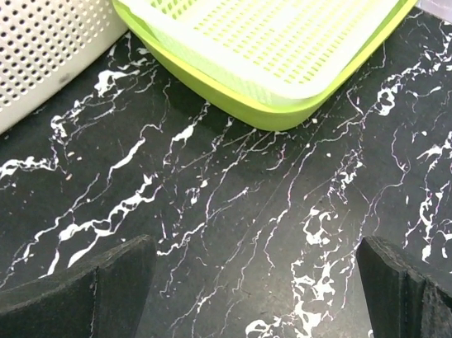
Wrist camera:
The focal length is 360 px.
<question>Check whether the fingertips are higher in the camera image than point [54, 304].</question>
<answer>Yes.</answer>
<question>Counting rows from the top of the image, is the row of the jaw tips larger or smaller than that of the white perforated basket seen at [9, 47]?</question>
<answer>The row number is larger for the jaw tips.</answer>
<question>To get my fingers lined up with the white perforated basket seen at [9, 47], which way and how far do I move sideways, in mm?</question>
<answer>Something like 243 mm to the left.</answer>
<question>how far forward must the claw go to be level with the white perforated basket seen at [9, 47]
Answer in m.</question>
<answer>0.252 m more.</answer>
